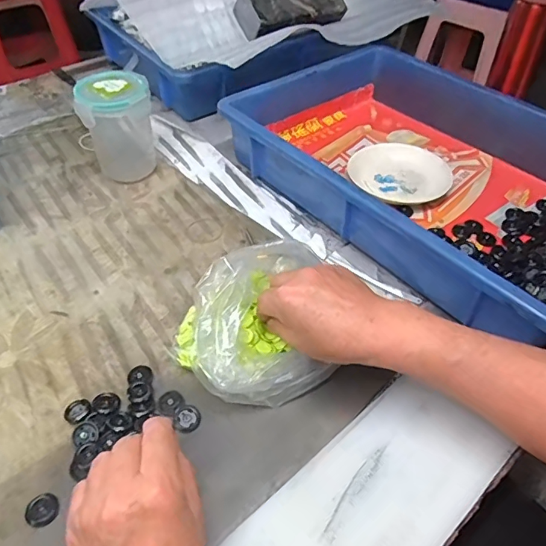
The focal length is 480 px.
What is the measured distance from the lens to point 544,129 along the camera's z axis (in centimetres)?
55.1

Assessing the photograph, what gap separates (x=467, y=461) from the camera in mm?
333

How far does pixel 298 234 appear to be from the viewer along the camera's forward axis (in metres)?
0.514

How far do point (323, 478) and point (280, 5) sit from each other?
1.931ft

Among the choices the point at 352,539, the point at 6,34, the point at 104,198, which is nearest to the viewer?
the point at 352,539

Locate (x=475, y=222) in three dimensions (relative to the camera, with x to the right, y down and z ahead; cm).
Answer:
(21.8, -5.4, 51.4)

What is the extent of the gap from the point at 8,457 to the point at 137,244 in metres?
0.227

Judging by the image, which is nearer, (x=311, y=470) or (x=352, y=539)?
(x=352, y=539)

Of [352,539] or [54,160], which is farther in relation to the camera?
[54,160]

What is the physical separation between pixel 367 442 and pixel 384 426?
0.017 m

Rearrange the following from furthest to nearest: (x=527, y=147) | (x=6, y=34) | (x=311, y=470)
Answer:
(x=6, y=34) → (x=527, y=147) → (x=311, y=470)

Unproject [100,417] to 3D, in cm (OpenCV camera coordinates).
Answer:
(-12.9, 10.9, 35.7)

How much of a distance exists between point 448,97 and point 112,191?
447mm

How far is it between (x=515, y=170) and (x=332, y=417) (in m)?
0.404

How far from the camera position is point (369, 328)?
322mm

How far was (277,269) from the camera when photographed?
1.306 feet

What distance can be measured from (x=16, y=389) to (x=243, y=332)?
18.5 centimetres

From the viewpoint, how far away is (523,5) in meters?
0.545

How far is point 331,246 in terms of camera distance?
50.3cm

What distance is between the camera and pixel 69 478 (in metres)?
0.331

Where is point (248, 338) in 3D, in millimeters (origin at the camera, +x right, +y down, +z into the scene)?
(-21, 55, 401)

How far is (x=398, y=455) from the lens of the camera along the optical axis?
1.106ft

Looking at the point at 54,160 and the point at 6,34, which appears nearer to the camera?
the point at 54,160
